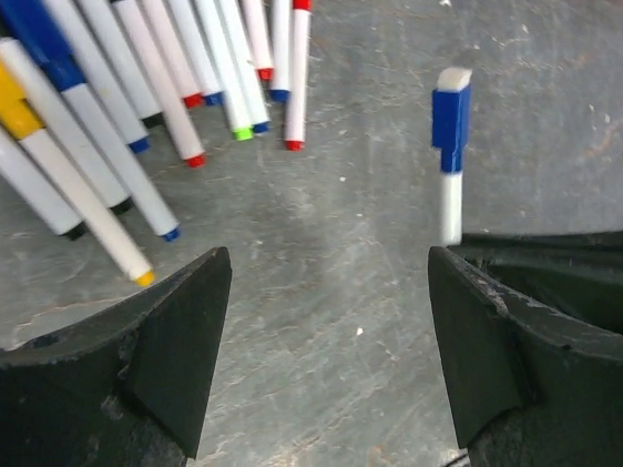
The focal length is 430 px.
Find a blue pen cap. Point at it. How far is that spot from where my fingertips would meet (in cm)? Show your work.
Where the fingertips would meet: at (326, 256), depth ≈ 14.9 cm
Blue pen cap: at (22, 11), depth ≈ 14.6 cm
Ahead = object depth − fingertip depth = 14.6 − 14.9 = -0.3 cm
Right of the fingertips ≈ -10.4 cm
Down from the fingertips ≈ -8.3 cm
Straight-line distance = √(ahead² + right² + down²) = √((-0.3)² + (-10.4)² + (-8.3)²) = 13.3 cm
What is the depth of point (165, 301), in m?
0.10
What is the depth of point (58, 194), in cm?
15.9
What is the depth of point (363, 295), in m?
0.27
